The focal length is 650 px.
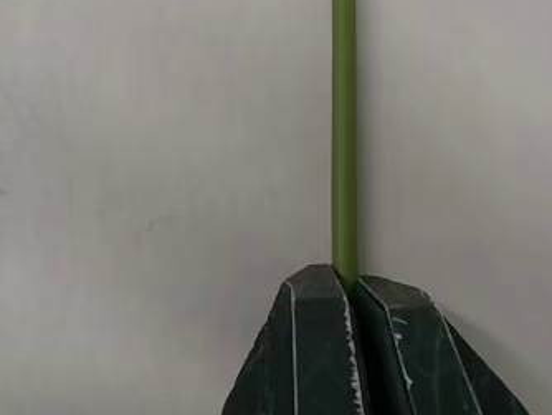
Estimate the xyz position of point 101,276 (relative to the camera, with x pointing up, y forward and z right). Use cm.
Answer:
(-1.1, 10.4, -2.7)

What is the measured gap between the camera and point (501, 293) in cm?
10.2

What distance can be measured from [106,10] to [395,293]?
0.237 ft

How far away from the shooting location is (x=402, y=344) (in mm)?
69

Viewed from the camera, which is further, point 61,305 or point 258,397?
point 61,305

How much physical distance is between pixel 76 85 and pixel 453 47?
64mm

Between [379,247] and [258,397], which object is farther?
[379,247]

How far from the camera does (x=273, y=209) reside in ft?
0.350

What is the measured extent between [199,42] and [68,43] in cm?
2.2

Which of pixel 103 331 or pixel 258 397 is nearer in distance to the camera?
pixel 258 397

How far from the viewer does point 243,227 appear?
106 mm

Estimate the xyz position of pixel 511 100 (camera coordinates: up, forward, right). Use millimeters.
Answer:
(18, 111, 40)

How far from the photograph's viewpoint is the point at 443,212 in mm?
106

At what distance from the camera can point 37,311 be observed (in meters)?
0.102

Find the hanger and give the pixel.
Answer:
(344, 58)

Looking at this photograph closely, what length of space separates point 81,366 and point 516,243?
0.071 metres

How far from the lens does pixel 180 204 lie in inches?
4.22

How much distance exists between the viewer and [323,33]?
0.114 metres
